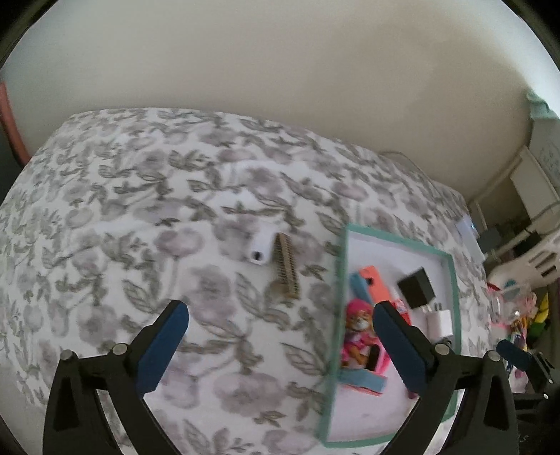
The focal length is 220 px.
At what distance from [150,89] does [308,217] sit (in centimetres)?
51.6

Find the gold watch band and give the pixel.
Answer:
(286,265)

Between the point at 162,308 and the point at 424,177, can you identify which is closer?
the point at 162,308

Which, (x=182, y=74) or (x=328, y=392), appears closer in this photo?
(x=328, y=392)

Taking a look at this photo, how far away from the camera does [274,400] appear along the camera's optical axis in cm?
19.0

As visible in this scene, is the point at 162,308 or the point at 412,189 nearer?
the point at 162,308

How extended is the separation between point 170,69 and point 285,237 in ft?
1.588

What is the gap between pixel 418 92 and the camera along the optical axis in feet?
1.130

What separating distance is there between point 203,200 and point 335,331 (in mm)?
255

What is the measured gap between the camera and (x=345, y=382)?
17.9 centimetres

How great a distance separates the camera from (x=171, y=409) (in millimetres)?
159

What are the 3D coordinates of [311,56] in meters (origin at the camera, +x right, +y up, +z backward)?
(0.063, 0.348, -0.343)

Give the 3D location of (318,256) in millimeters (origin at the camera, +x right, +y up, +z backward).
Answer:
(54, -39, -298)

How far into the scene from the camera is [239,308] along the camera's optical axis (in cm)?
24.2

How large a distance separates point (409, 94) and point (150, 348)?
56.0cm

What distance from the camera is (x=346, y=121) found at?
45.0 centimetres

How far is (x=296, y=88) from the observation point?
406 mm

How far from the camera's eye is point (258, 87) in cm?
41.5
